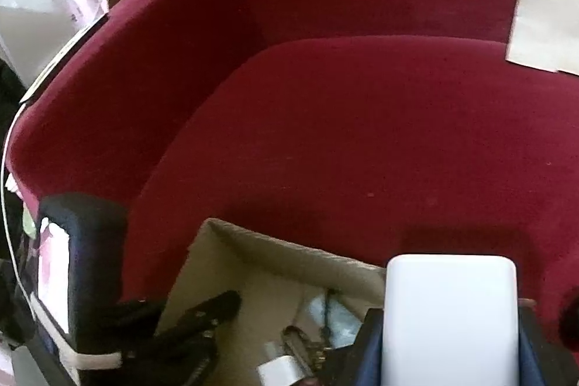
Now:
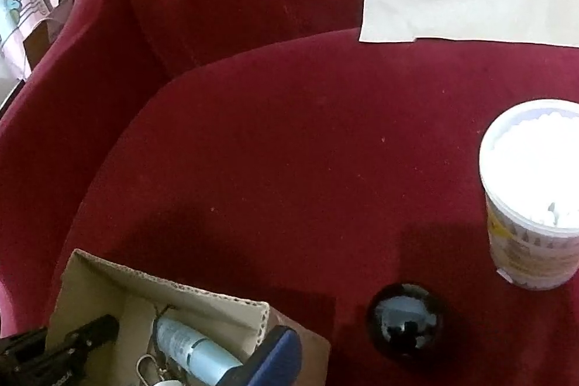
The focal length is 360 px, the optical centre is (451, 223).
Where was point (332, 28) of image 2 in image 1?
[461, 35]
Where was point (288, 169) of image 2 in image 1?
[453, 170]
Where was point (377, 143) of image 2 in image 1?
[539, 163]
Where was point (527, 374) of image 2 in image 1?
out of view
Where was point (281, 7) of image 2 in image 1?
[414, 2]
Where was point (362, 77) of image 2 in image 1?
[513, 96]
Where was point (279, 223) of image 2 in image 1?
[451, 221]
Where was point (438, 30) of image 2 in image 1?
[576, 67]
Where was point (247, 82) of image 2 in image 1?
[380, 70]
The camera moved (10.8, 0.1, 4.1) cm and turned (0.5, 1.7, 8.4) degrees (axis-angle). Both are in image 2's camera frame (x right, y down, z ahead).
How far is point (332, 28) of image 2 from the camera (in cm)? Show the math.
Match in image 1: (461, 35)
Lens distortion: too large to triangulate
Depth by eye ≈ 35.8 cm
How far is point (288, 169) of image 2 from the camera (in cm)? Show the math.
Match in image 1: (453, 170)
Lens distortion: too large to triangulate
Depth by eye ≈ 24.5 cm
